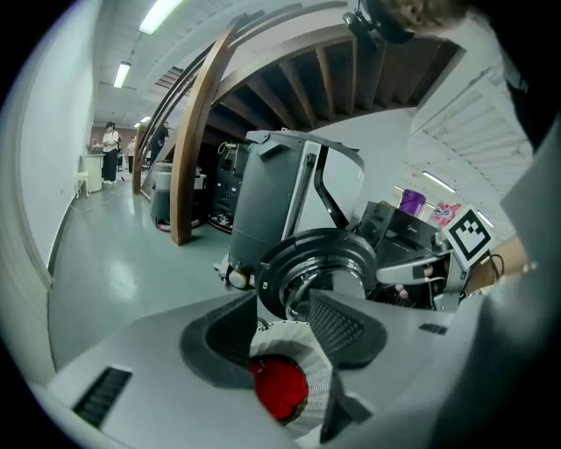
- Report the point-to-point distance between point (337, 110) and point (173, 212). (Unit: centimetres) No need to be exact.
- The distance is about 222 centimetres.
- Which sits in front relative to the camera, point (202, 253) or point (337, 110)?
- Closer: point (202, 253)
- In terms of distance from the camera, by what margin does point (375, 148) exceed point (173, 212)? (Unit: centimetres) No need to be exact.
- Point (375, 148) is 40 centimetres farther back.
